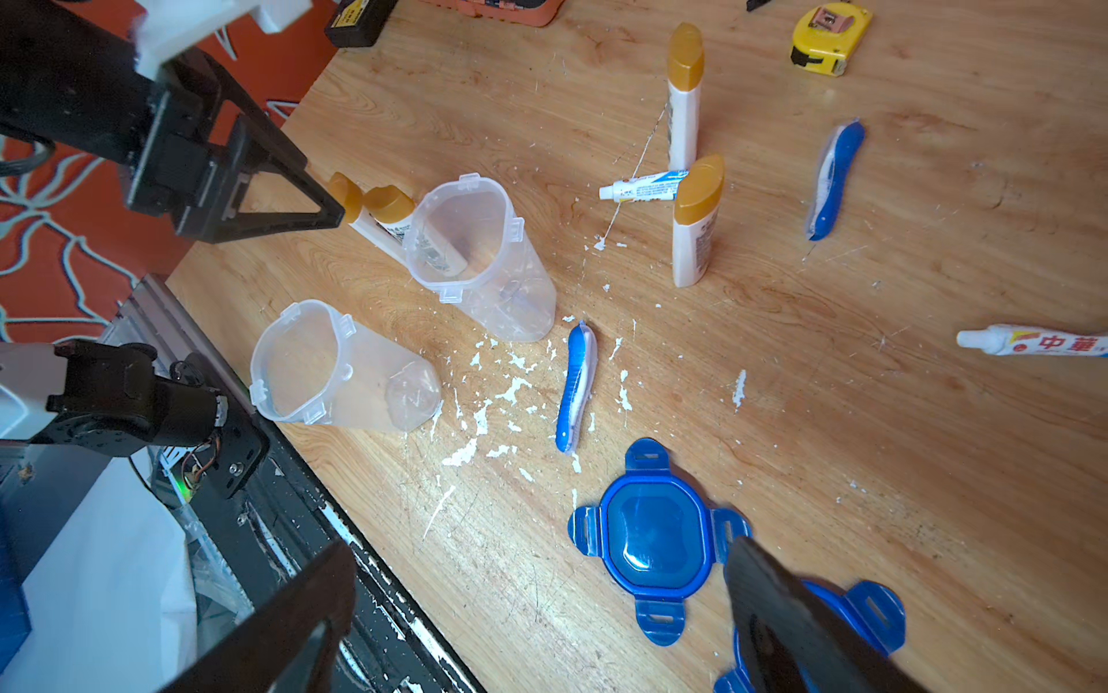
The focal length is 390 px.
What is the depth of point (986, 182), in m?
0.298
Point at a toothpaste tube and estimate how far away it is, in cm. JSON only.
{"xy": [1002, 340], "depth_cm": 25.5}
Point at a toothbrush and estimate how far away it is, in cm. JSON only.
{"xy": [582, 340], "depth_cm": 34.4}
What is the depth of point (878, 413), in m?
0.277
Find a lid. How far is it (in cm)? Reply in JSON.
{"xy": [702, 186], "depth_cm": 23.9}
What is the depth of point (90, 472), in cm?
51.4
